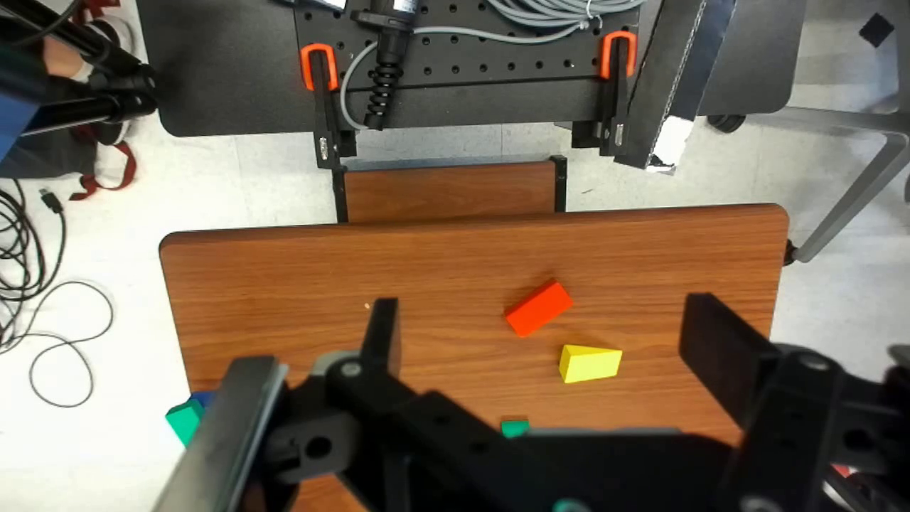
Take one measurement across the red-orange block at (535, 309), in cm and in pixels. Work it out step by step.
Physical span: about 6.2 cm
Edge pixels: (512, 326), (564, 290)
Span in the image = sqrt((564 - 512)^2 + (326 - 290)^2) = 63 px
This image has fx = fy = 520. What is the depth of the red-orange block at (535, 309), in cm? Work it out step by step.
Distance from the camera = focal length * physical span / span in the image = 520 * 6.2 / 63 = 51.2 cm
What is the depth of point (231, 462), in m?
0.086
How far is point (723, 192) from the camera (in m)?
1.296
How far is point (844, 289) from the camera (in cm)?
138.9
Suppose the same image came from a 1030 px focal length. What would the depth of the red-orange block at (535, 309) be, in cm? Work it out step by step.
Distance from the camera = focal length * physical span / span in the image = 1030 * 6.2 / 63 = 101.4 cm
